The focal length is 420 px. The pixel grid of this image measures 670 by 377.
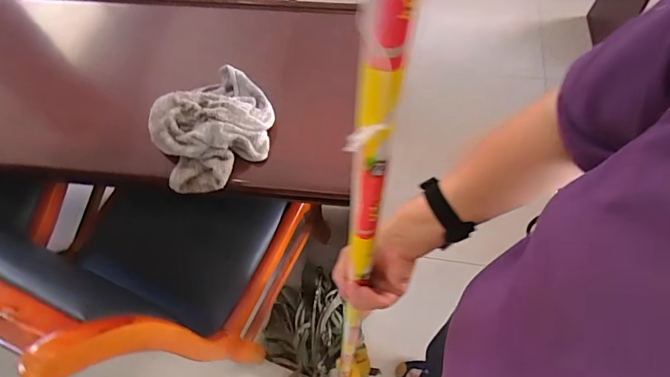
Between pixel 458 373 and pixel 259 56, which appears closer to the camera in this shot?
pixel 458 373

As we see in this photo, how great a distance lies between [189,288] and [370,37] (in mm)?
979

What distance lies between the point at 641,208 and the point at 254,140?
0.537m

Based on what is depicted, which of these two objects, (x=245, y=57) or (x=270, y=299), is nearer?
(x=245, y=57)

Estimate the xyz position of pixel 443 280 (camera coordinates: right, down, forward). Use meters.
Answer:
(0.308, 0.261, 1.202)

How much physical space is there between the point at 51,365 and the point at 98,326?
7.1 cm

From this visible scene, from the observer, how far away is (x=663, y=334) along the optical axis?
0.180 meters

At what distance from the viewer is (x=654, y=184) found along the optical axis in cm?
20.1

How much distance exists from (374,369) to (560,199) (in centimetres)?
112.1

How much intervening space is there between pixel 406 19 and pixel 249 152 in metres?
0.477

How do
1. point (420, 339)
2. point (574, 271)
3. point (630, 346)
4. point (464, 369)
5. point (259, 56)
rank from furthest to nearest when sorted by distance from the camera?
point (420, 339) → point (259, 56) → point (464, 369) → point (574, 271) → point (630, 346)

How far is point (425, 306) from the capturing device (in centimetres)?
123.0

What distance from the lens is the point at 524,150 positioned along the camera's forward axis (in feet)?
1.365

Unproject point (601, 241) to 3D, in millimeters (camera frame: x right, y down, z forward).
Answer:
(139, 28, 221)

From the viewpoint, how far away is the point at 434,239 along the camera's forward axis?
0.464 meters

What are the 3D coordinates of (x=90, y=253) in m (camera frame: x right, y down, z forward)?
(-0.556, 0.147, 0.962)

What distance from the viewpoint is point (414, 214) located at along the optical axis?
1.544 feet

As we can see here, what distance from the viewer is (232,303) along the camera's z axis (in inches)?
43.02

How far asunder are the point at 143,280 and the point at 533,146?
0.922 m

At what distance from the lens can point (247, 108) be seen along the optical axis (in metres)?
0.657

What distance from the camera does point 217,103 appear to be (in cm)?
66.5

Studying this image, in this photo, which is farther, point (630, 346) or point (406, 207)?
point (406, 207)

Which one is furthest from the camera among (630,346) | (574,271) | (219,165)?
(219,165)
